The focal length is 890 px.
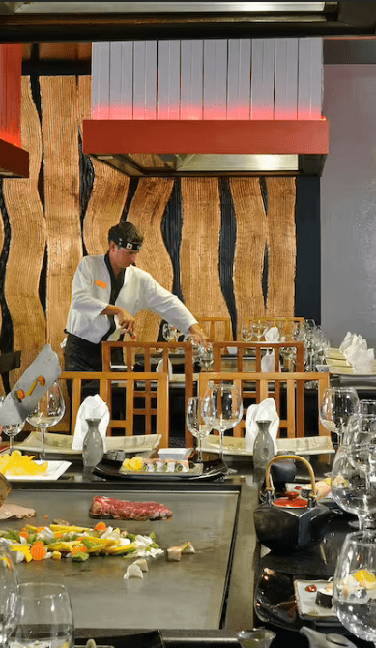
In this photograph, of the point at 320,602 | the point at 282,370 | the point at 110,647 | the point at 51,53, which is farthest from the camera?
the point at 51,53

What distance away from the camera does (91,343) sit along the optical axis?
587 cm

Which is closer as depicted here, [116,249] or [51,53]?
[116,249]

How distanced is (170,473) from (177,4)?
3.90 ft

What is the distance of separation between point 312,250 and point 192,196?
3.53 ft

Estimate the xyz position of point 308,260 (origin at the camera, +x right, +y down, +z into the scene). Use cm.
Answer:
(99, -52, 727)

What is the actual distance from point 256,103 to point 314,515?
4.39 meters

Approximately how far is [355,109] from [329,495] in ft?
18.6

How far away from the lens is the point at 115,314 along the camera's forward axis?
541 cm

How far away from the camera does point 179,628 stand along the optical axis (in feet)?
4.45

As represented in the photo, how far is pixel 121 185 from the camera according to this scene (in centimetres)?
718

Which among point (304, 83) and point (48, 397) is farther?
point (304, 83)

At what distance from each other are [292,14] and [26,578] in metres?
1.17

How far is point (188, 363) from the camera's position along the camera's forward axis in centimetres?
359

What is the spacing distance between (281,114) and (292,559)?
14.4 feet

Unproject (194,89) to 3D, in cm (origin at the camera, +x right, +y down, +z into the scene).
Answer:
(4, -151, 573)

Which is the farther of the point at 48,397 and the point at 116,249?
the point at 116,249

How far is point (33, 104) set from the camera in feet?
23.5

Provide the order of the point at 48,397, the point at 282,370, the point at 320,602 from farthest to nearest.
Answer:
the point at 282,370 > the point at 48,397 > the point at 320,602

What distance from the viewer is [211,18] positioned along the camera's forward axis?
5.73 feet

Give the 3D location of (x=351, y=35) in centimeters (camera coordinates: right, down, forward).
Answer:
(34, -59, 182)

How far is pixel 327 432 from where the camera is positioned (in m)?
3.04

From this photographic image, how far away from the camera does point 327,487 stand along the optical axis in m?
2.10
